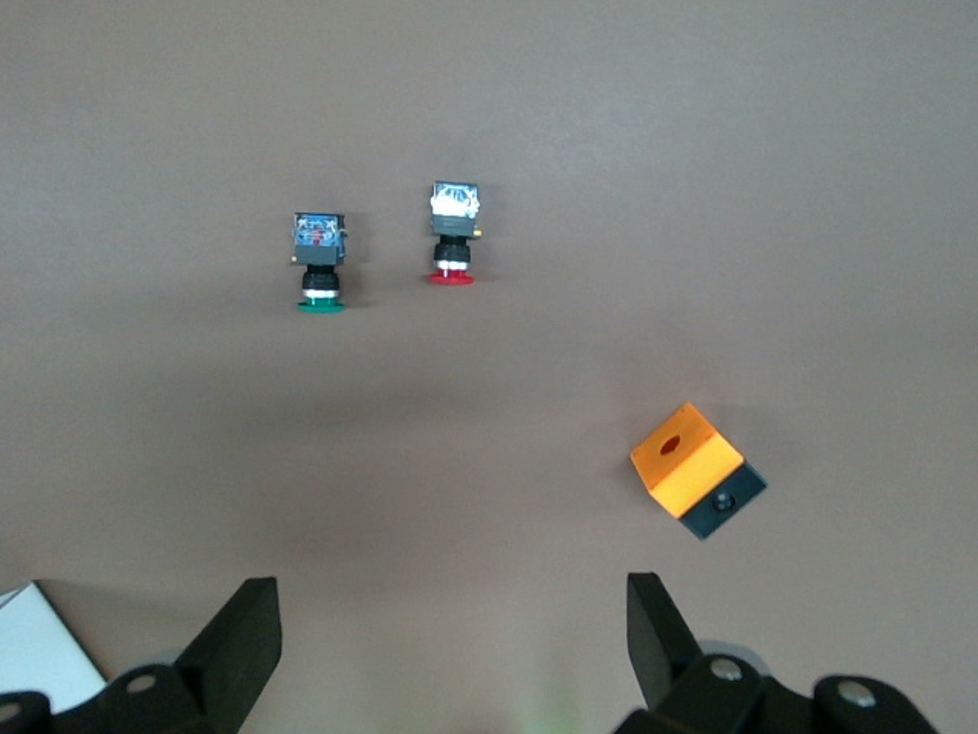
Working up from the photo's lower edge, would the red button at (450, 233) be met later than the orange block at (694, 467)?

Yes

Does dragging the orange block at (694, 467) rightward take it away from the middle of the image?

Yes

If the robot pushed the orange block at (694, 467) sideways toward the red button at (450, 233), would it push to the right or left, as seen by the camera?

Left

